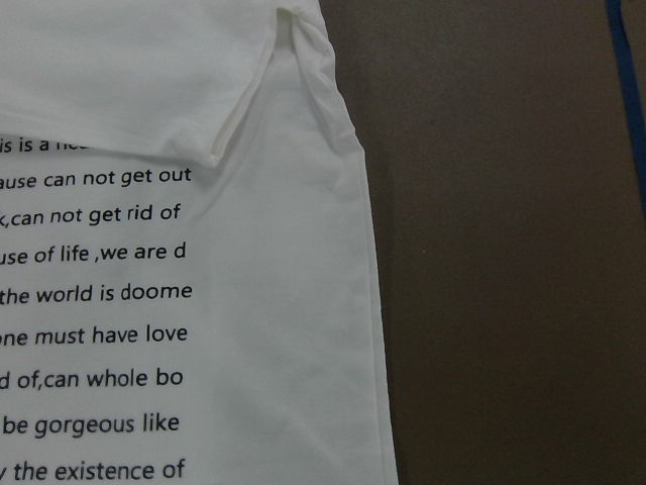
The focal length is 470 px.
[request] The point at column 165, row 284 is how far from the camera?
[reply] Around 25.7 centimeters.
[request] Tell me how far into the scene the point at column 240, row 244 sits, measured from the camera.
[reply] The camera is 26.1 centimeters from the point at column 240, row 244.
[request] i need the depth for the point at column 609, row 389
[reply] Roughly 23.7 centimeters from the viewpoint.
